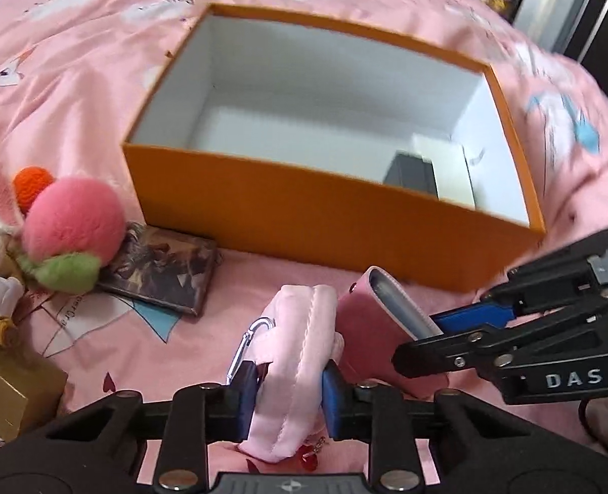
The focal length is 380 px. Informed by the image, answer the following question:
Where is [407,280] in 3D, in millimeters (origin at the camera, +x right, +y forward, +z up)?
(88, 313, -27)

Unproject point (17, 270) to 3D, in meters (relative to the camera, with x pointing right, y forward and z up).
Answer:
(-0.218, 0.228, -0.012)

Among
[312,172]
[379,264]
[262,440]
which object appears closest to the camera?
[262,440]

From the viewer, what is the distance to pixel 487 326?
5.87 inches

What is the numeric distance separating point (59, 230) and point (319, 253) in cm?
19.6

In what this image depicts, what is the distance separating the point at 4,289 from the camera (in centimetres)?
19.7

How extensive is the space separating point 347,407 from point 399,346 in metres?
0.094

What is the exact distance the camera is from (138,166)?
0.227m

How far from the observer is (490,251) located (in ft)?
0.864

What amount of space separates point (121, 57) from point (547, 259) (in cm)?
49.2

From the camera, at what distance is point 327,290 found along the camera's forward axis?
0.526ft

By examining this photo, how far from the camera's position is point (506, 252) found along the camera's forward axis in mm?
261

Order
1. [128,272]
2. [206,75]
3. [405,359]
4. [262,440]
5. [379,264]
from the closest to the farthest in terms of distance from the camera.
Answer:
1. [262,440]
2. [405,359]
3. [128,272]
4. [379,264]
5. [206,75]

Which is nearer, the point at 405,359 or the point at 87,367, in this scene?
the point at 405,359

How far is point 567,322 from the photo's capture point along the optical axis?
11.7 cm

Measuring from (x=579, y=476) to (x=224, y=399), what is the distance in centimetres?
9.3

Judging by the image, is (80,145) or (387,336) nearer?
(387,336)

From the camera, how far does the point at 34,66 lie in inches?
16.20

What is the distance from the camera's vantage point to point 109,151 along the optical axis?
1.090ft

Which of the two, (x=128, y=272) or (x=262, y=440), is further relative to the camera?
(x=128, y=272)

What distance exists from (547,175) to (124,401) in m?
0.416

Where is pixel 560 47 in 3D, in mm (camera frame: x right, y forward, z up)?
(1443, 1550, 1161)

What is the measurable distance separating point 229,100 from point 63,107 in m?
0.192
